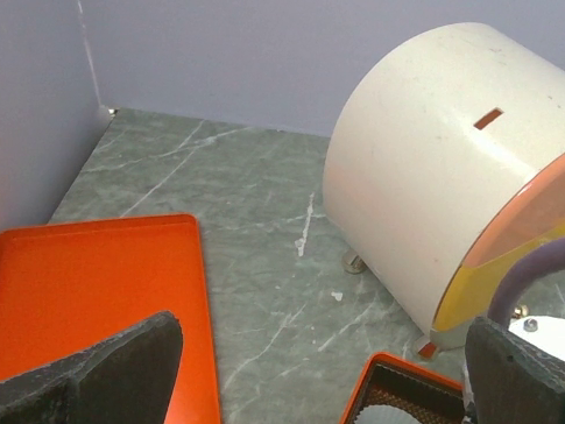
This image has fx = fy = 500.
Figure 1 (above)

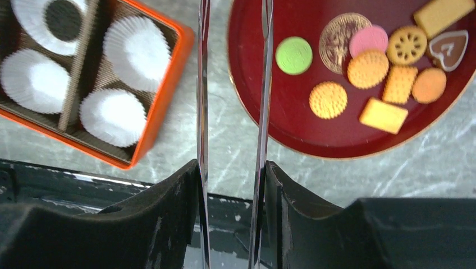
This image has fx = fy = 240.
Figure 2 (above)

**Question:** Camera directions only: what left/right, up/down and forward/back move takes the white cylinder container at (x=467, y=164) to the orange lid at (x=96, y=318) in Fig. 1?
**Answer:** 0.321 meters left; 0.120 meters down; 0.135 meters forward

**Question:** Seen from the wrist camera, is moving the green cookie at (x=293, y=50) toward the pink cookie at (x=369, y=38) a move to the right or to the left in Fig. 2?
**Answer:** Right

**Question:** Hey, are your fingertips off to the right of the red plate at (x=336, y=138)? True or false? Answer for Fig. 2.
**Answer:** False

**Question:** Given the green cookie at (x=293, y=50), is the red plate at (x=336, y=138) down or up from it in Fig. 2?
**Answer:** Down

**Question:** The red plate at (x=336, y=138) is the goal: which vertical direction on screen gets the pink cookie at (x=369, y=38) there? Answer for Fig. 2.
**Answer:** Down

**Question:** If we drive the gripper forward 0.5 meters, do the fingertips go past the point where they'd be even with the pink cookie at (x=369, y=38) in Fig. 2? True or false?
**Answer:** True

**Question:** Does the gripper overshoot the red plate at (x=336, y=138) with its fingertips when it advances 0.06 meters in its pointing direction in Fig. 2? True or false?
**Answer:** False

